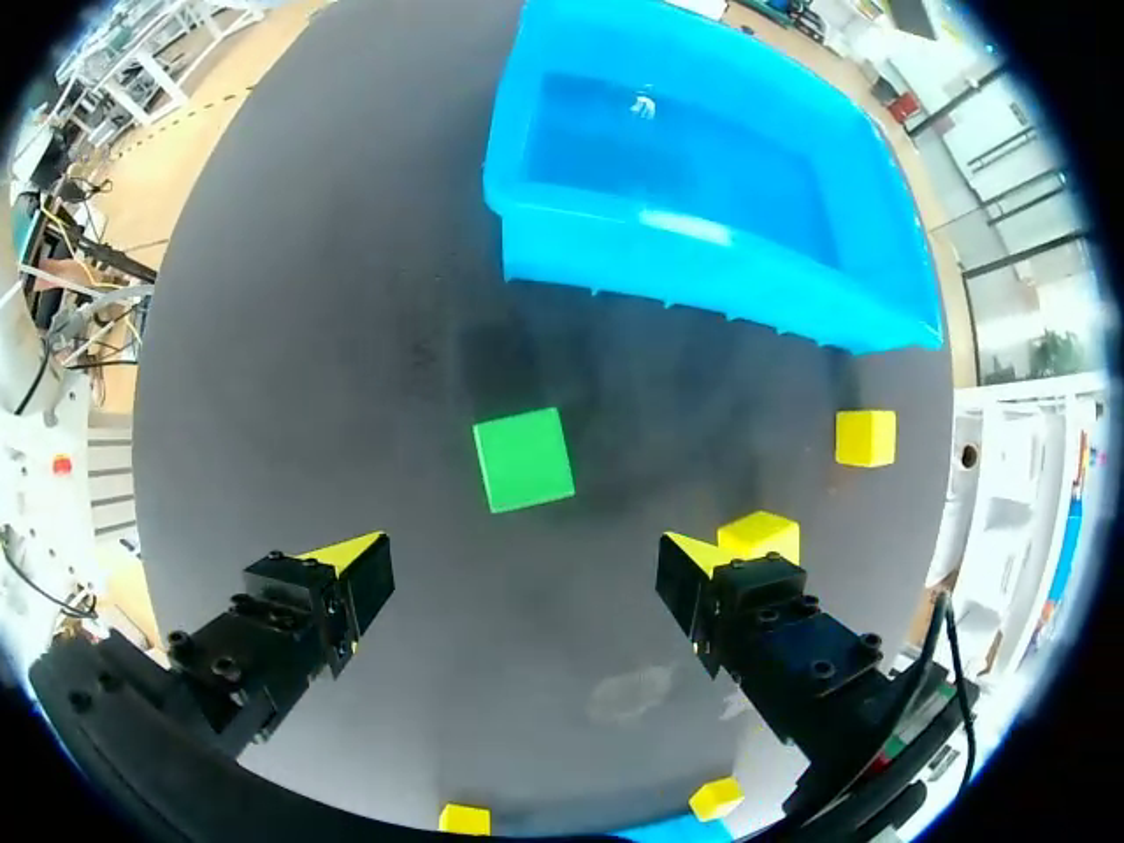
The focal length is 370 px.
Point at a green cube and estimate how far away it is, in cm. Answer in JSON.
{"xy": [520, 448], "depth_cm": 12.4}
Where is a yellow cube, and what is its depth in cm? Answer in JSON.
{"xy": [759, 534], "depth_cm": 13.2}
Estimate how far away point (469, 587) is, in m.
0.144
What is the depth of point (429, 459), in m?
0.145
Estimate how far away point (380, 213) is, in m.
0.148
